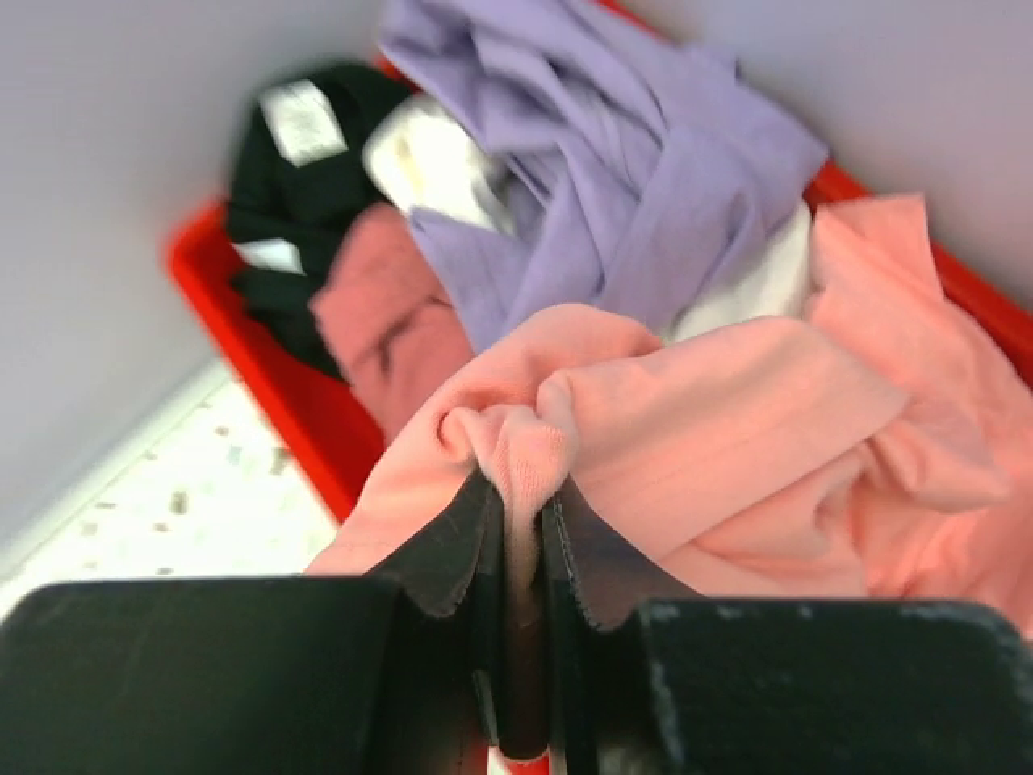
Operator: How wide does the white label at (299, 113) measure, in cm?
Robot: 3 cm
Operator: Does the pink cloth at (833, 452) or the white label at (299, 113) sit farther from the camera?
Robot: The white label
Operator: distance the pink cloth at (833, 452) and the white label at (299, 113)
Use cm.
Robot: 30 cm
